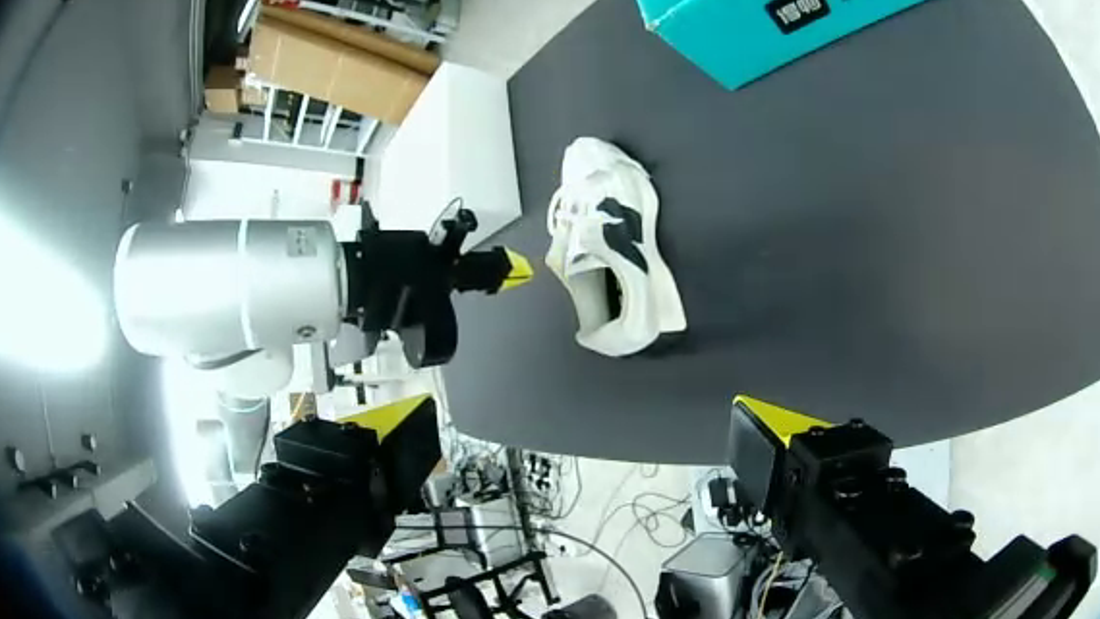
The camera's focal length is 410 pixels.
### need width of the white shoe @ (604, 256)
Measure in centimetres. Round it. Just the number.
13

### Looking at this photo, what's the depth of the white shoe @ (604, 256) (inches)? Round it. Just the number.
17

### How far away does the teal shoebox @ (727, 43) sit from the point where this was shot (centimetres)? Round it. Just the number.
34

